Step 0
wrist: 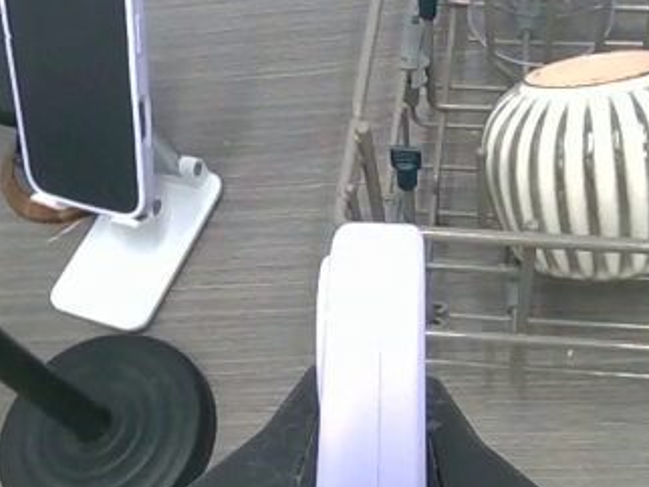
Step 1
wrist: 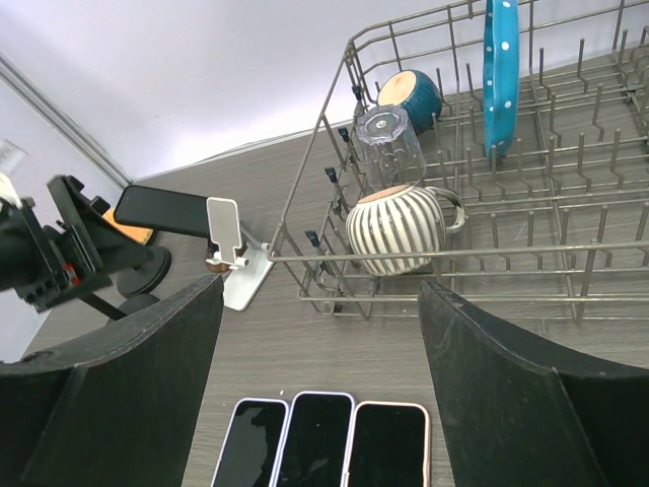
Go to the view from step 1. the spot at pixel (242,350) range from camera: 0.52 meters
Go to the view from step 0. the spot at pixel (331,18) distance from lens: 0.55 meters
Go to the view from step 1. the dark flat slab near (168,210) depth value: 0.59 meters
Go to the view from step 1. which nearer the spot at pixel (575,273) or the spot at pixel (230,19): The spot at pixel (575,273)
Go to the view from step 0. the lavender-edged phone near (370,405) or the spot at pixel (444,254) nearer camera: The lavender-edged phone near (370,405)
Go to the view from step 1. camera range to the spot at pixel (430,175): 0.57 meters
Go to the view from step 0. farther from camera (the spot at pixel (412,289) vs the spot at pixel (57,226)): The spot at pixel (57,226)
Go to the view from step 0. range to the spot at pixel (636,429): 0.35 meters
